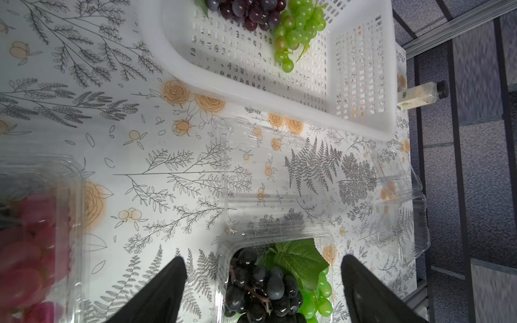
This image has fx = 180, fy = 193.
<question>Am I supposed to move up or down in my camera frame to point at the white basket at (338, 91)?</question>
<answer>Up</answer>
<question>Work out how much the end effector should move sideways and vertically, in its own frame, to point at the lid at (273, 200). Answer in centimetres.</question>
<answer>Right by 2.0 centimeters, then down by 9.0 centimeters</answer>
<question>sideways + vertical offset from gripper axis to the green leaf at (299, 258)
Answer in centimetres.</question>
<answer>Right by 4.9 centimeters, then down by 12.5 centimeters</answer>
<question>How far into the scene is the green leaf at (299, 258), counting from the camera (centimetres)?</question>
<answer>23.6 centimeters</answer>
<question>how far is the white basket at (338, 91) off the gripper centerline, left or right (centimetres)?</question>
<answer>Right by 15.2 centimeters</answer>
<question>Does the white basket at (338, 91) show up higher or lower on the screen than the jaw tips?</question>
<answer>Higher</answer>
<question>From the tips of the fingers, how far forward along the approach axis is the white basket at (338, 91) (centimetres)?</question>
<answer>31.3 centimeters</answer>
